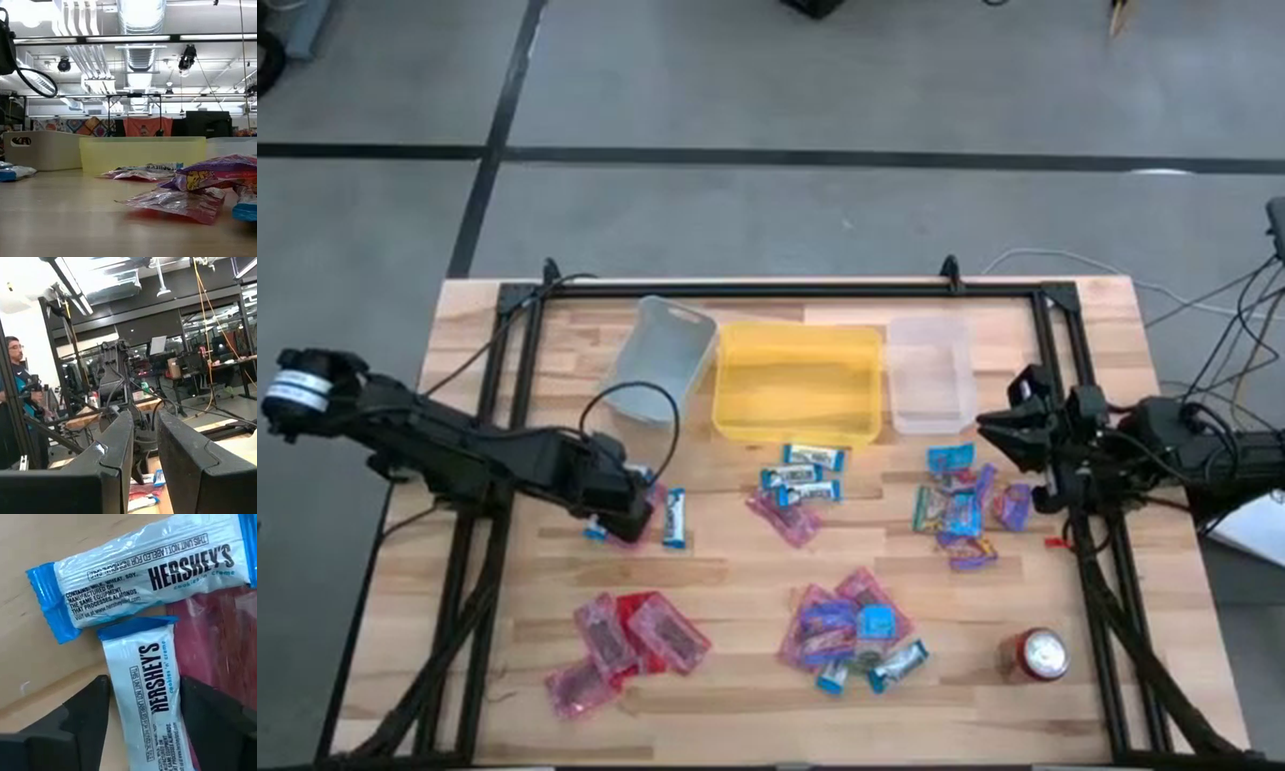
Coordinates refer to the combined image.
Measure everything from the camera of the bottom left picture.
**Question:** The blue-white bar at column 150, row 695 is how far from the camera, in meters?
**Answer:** 0.096 meters

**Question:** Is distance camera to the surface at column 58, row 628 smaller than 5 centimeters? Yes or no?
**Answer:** No

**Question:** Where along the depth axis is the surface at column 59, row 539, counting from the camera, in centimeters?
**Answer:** 9.5 centimeters

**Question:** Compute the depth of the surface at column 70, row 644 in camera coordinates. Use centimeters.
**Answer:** 10.4 centimeters

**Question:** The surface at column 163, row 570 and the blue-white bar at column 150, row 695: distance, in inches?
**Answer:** 2.0 inches

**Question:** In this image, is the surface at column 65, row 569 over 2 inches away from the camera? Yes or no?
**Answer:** Yes

